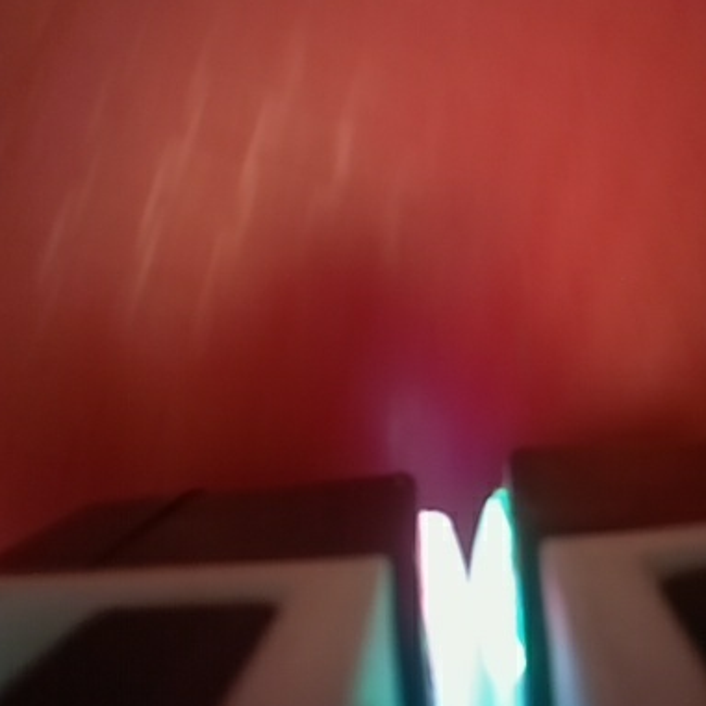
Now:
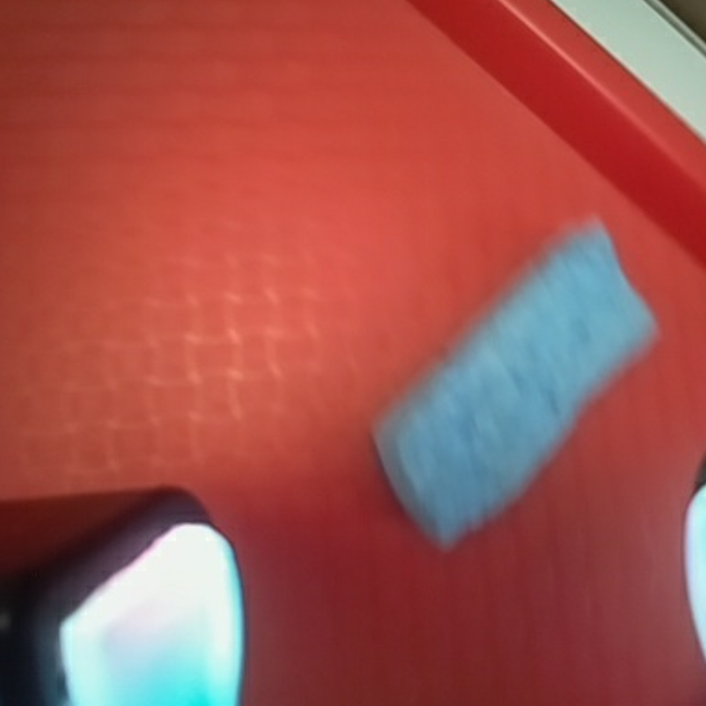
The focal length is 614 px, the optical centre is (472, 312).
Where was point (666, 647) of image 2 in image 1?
out of view
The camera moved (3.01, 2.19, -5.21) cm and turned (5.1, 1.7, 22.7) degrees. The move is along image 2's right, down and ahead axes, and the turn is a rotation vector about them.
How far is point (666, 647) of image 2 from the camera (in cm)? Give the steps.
In image 1: out of view, so can't triangulate
Depth ≈ 14.2 cm
